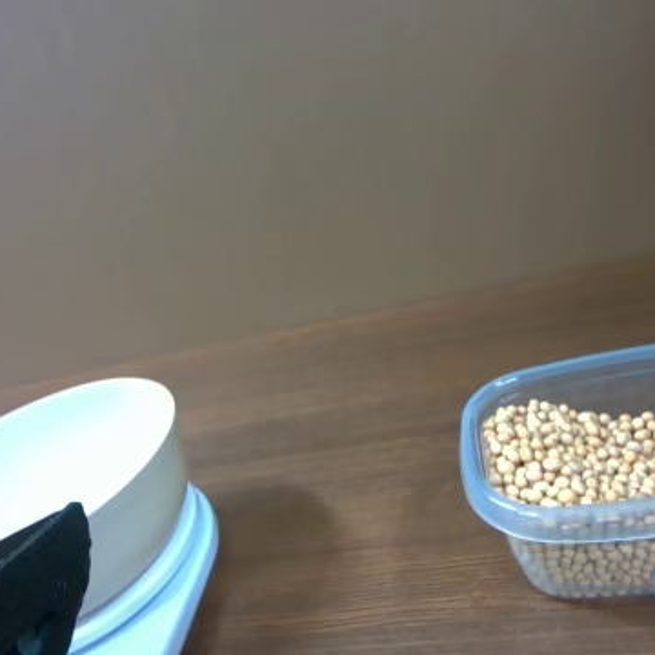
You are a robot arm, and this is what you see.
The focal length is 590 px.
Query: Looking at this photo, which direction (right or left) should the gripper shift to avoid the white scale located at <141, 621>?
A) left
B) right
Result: B) right
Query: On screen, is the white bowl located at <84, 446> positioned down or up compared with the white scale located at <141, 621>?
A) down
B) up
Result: B) up
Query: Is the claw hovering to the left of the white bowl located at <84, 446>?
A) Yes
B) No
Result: B) No
